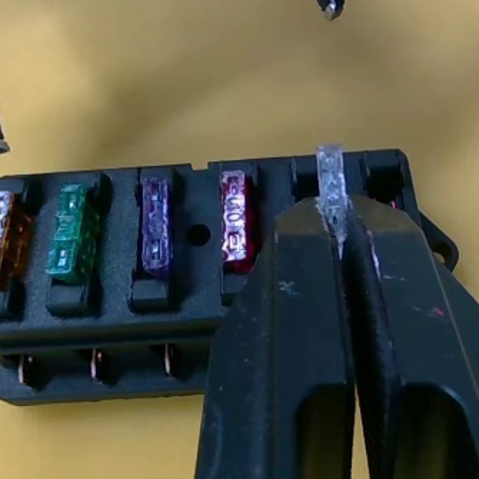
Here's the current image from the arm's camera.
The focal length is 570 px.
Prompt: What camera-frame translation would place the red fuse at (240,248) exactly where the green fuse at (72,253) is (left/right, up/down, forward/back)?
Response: Left by 3.3 cm, then down by 0.1 cm, then back by 0.1 cm

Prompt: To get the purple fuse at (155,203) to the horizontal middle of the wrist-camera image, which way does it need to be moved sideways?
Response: Right

